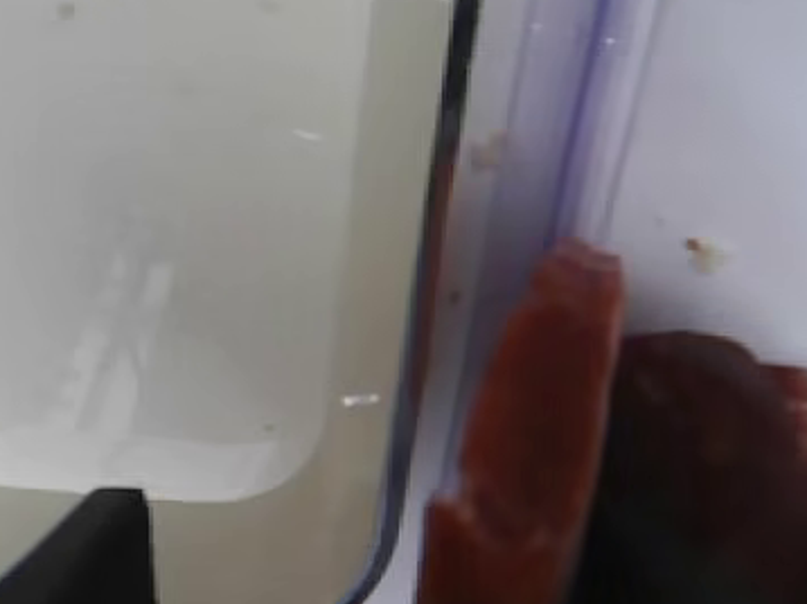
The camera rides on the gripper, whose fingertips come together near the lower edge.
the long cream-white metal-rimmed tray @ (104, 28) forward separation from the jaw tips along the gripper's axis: 0.041 meters
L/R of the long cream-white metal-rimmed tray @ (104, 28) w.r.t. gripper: left
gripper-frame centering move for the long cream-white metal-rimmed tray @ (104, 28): 0.033 meters left, then 0.052 meters up
